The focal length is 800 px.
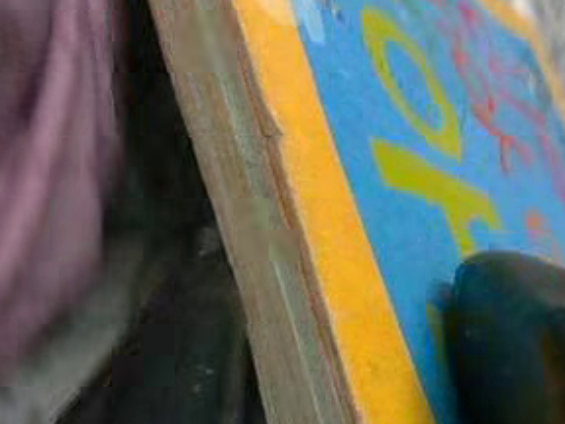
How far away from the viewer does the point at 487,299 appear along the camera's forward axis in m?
0.09

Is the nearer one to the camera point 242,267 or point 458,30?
point 242,267

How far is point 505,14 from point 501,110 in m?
0.09

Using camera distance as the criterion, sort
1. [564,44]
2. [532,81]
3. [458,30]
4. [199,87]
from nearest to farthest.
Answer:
1. [199,87]
2. [458,30]
3. [532,81]
4. [564,44]

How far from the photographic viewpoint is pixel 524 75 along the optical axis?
237 mm

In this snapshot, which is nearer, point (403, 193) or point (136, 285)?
point (403, 193)

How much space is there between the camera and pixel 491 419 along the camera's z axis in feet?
0.28

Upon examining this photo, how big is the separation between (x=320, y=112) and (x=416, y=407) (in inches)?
1.63

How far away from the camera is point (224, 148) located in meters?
0.10

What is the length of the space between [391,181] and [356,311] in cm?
3.2

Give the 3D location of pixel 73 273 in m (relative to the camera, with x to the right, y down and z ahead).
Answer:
(-0.030, 0.009, 0.114)

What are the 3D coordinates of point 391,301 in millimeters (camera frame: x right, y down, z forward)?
(13, 11, 94)

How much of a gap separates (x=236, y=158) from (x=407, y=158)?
0.121 feet

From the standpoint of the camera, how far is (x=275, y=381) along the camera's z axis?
83 millimetres

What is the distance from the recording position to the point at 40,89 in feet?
0.37

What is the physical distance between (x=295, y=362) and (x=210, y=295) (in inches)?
0.52

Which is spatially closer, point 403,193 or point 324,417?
point 324,417

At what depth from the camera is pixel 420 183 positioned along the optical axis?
12.2 cm

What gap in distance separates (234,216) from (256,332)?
0.01 meters

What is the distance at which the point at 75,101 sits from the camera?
0.392 ft

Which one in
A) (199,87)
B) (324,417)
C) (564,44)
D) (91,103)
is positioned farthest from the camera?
(564,44)

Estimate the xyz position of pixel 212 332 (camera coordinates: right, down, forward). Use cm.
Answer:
(-0.7, 1.3, 8.2)

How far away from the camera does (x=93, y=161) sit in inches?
4.74
